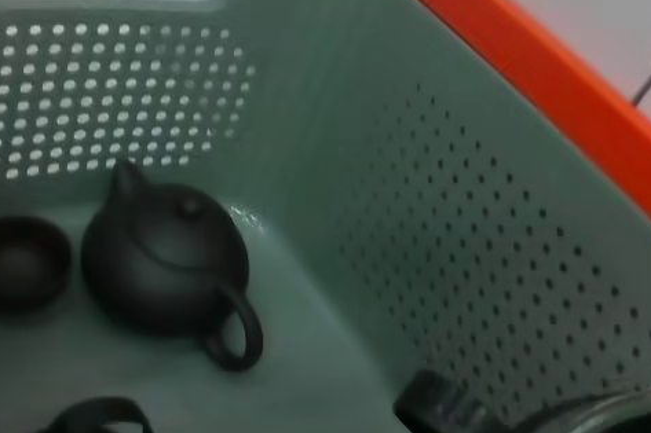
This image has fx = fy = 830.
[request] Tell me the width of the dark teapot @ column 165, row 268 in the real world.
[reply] 80 mm, roughly.
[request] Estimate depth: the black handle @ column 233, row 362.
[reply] Approximately 384 mm.
